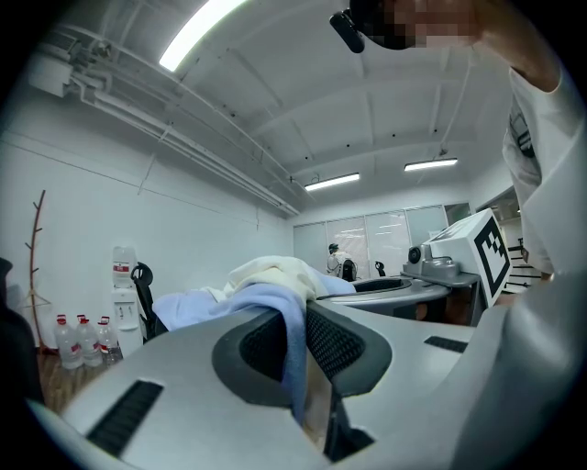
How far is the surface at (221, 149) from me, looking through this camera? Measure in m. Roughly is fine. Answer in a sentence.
The estimated depth of the surface at (221, 149) from the camera is 2.32 meters.
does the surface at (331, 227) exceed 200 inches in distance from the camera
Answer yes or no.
no
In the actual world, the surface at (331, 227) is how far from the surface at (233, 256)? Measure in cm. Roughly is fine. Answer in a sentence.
As the crow flies, the surface at (331, 227) to the surface at (233, 256) is 260 centimeters.
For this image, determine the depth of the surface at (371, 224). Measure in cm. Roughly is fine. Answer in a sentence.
From the lens, the surface at (371, 224) is about 329 centimeters away.
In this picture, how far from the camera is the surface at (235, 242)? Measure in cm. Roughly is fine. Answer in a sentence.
The surface at (235, 242) has a depth from the camera of 263 centimeters.
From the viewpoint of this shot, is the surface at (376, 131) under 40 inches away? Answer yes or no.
no
